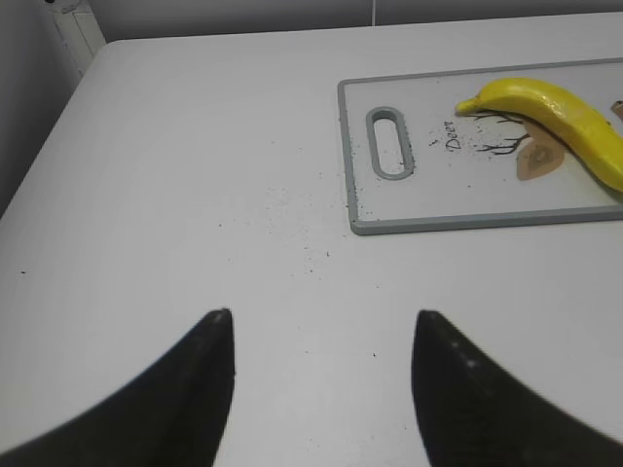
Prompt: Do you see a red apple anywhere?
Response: no

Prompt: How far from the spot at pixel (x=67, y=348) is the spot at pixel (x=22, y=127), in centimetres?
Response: 32.7 centimeters

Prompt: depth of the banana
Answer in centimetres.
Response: 46.5 centimeters

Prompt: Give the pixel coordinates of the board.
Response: (x=437, y=220)

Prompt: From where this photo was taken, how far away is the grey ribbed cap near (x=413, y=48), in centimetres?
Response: can't see any grey ribbed cap

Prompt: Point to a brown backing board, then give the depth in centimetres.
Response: not in view

